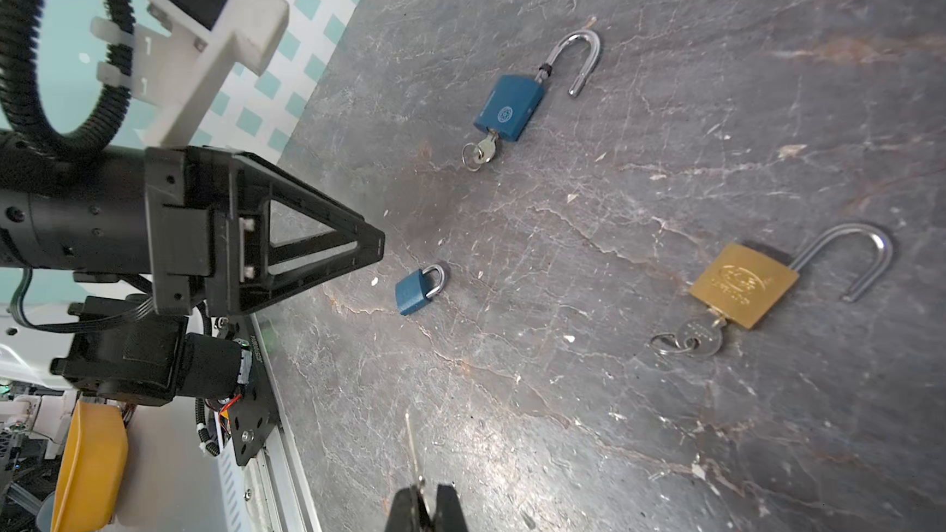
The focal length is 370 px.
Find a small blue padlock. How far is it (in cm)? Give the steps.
Position in the image: (416, 290)
Endpoints: (397, 302), (445, 272)
Size in the image = sqrt((445 - 397)**2 + (302 - 272)**2) = 57 px
Actual size ~ 4.0 cm
Distance from the camera = focal length * actual size / size in the image = 370 * 4.0 / 57 = 26.0 cm
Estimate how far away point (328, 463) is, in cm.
29.1
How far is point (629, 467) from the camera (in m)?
0.16
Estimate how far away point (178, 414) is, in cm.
54.0
